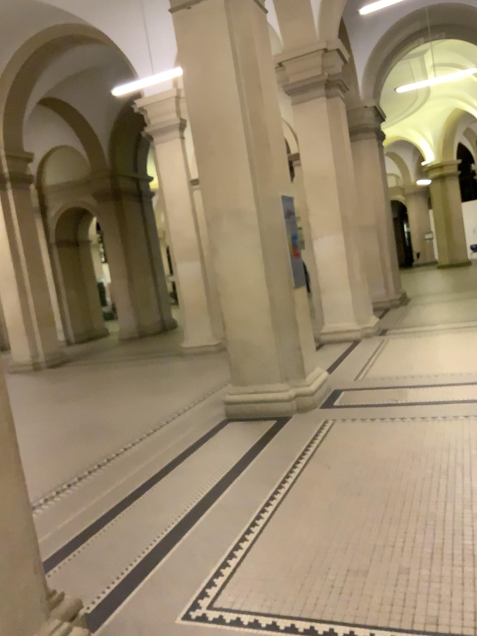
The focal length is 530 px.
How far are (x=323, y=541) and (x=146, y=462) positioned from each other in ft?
6.84

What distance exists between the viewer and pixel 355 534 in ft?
8.95

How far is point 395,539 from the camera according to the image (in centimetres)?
262

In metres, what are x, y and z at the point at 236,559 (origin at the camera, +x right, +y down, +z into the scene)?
(-0.01, 1.23, 2.65)

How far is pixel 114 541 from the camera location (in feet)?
9.97

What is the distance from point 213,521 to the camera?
3094 mm

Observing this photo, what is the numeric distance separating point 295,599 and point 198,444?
2.43m

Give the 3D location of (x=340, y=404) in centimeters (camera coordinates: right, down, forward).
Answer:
(96, 88, 498)

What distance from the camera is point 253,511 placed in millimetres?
3141

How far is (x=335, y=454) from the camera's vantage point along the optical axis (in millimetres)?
3828

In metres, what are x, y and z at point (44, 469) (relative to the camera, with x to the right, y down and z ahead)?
(-1.63, 1.34, 4.52)

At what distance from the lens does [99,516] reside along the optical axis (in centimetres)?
341

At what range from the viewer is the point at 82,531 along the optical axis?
320 cm

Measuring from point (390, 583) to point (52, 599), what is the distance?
1.39 m

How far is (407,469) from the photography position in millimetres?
3400
